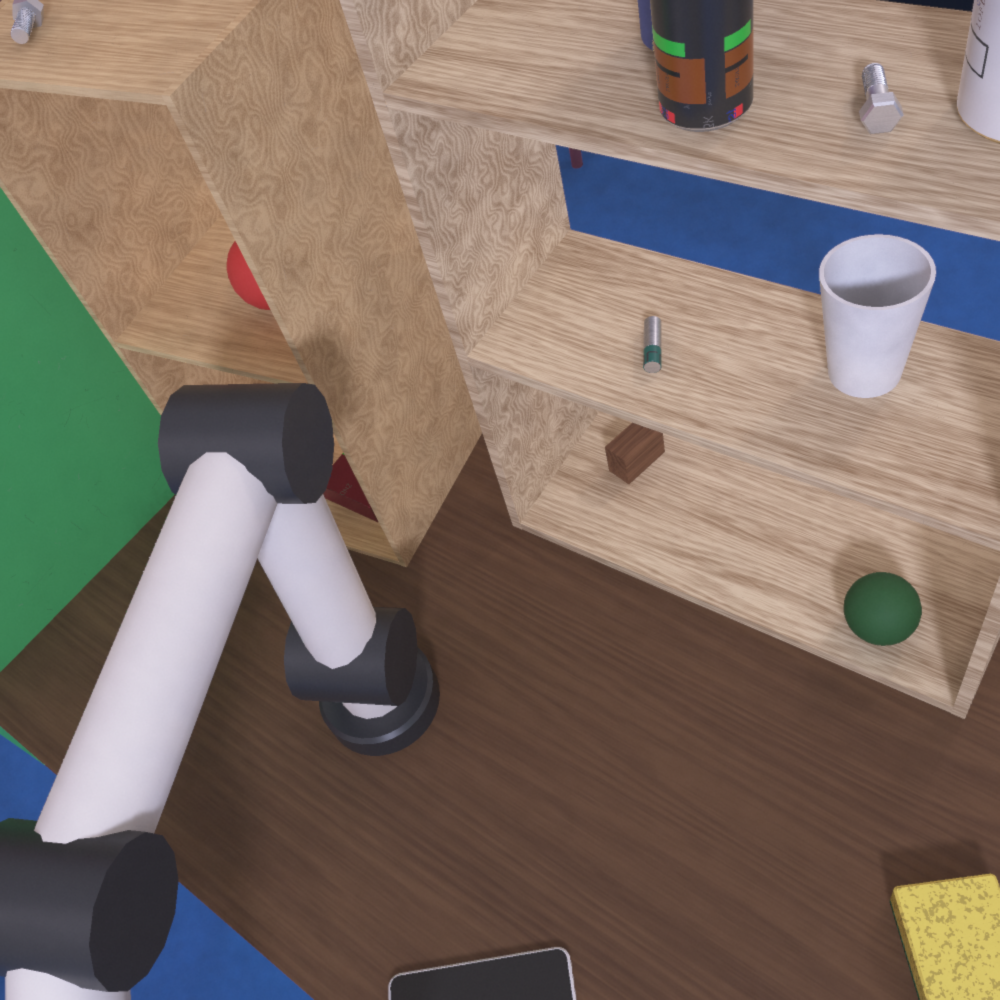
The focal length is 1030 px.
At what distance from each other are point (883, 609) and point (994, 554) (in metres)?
0.155

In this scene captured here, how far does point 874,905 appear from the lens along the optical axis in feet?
2.605

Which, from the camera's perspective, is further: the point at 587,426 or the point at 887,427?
the point at 587,426

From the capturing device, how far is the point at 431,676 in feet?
3.126

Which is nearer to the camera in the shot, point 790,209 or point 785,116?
point 785,116

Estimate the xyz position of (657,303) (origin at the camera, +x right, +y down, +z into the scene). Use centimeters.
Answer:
(13.2, -16.4, 85.9)

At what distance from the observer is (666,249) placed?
232.2cm

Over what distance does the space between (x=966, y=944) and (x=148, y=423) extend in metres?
0.912

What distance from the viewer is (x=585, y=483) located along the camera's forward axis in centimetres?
107.5

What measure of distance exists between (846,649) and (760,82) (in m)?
0.512

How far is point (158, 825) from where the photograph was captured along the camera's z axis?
0.954 m

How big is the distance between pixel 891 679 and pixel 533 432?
0.398 metres

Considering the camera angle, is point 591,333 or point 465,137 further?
point 591,333

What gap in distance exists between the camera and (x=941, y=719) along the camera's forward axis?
0.868m

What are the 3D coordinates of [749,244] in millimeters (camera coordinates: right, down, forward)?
(553, -566, 2278)

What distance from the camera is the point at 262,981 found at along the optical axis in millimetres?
1547

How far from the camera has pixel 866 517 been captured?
0.985m
